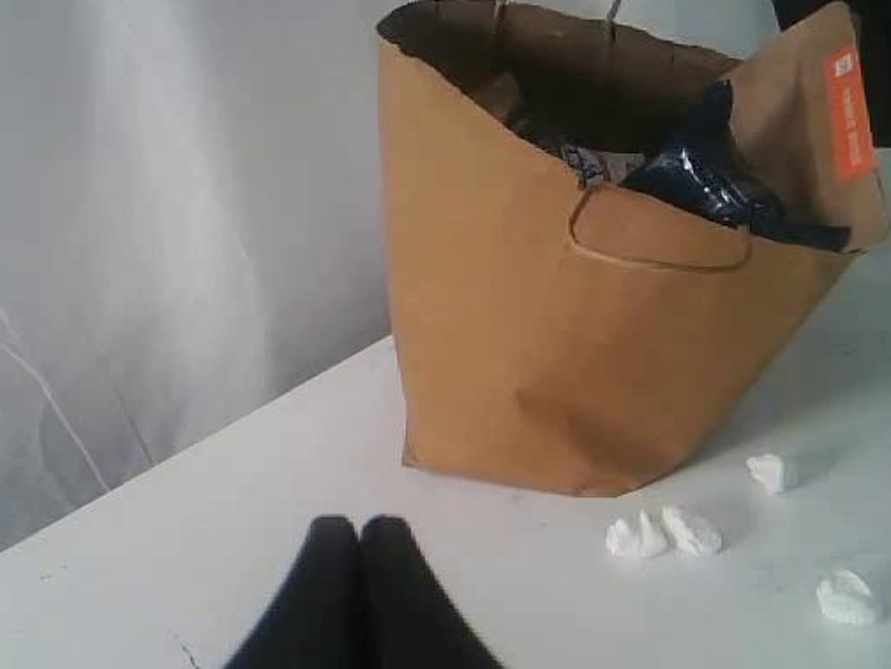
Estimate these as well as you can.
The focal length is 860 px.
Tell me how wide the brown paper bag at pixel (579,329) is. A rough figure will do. 0.25 meters
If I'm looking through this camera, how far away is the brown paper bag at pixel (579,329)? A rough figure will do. 0.44 meters
